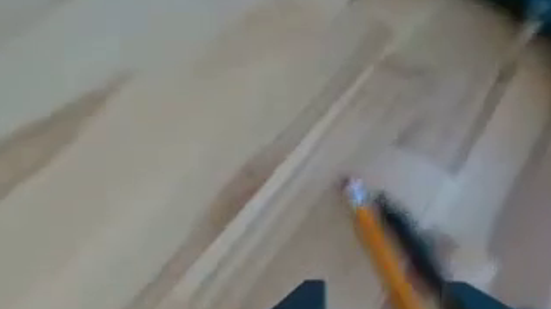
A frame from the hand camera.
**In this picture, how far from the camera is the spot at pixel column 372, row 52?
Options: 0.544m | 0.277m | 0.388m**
0.388m

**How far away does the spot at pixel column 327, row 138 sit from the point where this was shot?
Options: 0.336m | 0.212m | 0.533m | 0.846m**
0.336m

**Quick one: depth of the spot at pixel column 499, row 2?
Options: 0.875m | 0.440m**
0.440m

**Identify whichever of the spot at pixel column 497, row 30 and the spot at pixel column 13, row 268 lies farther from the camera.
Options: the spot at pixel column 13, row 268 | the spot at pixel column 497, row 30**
the spot at pixel column 497, row 30

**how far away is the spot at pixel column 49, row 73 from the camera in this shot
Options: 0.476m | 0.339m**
0.339m

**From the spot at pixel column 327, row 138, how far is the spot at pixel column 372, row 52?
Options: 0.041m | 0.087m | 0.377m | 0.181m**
0.087m

